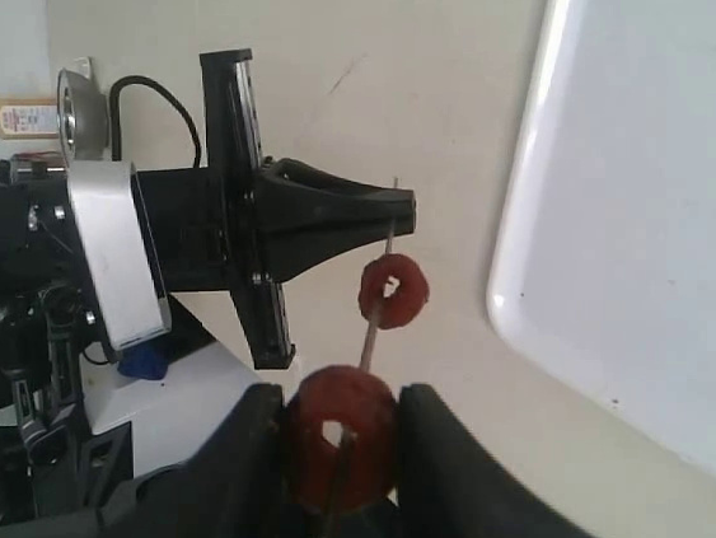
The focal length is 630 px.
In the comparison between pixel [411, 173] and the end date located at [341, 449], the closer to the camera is the end date located at [341, 449].
